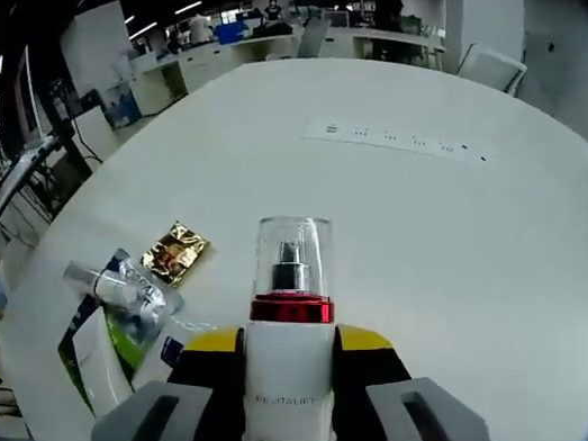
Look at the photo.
Input: The point at (163, 115) farther than the point at (198, 349) by? Use millimeters. Roughly is fine. Return JSON.
Output: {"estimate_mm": 441}
Input: The point at (276, 100) farther than the pump bottle at (289, 370) by? Use millimeters. Roughly is fine. Return JSON.
Output: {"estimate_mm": 356}
Input: The point at (114, 113) farther than the point at (386, 35) by? Use millimeters. Roughly is fine. Return JSON.
Output: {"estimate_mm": 972}
Input: The point at (253, 219) farther than the point at (173, 276) by? Use millimeters. Roughly is fine. Return JSON.
Output: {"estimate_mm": 37}
Input: Distance from the point at (253, 219) to the pump bottle at (289, 370)? Use millimeters. Roughly is fine. Return JSON.
Output: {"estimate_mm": 164}
Input: How far is the point at (163, 115) to the point at (386, 35)? Use millimeters. Roughly is fine. Return JSON.
Output: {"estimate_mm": 2287}
Input: Could you tell me how far apart the point at (198, 349) and the point at (173, 276) really are? Use millimeters. Roughly is fine. Return JSON.
Output: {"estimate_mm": 133}
